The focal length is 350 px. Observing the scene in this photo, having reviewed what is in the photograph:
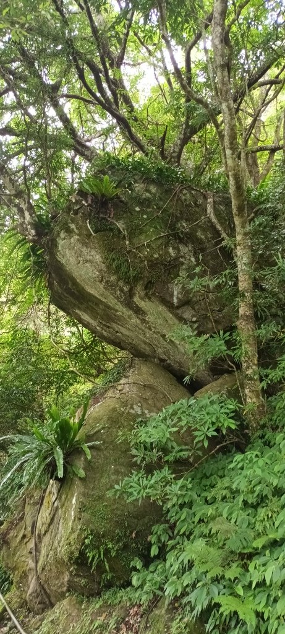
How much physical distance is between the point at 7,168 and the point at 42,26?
1.78 metres

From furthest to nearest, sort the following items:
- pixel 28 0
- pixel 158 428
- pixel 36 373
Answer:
pixel 36 373 > pixel 28 0 > pixel 158 428

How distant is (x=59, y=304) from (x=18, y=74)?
10.5ft

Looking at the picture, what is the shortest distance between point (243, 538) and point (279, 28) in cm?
547

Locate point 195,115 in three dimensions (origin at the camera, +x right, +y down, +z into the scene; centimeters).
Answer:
(79, -299, 525)

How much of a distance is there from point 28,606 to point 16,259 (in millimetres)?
4734

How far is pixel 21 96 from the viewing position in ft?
16.3

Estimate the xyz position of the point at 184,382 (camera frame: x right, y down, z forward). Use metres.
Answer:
(0.50, 0.78, 4.24)

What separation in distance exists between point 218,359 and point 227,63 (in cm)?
319

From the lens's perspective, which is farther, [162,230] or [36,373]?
[36,373]

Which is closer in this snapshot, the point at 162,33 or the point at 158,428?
the point at 158,428

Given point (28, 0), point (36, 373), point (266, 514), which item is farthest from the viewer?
point (36, 373)

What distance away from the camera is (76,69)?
535 cm

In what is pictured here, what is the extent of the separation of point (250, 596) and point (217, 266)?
3487 millimetres

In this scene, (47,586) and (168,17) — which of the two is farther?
(168,17)

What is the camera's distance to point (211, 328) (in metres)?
4.54

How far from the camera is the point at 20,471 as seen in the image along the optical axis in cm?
468

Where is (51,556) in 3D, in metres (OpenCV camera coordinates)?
(-0.90, 2.38, 3.51)

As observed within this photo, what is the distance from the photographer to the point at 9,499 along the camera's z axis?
435cm

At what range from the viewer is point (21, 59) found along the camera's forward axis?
4691 millimetres

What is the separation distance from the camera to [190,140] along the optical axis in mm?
6539

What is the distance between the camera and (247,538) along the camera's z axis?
7.26 ft

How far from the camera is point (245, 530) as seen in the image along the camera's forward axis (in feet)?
7.45
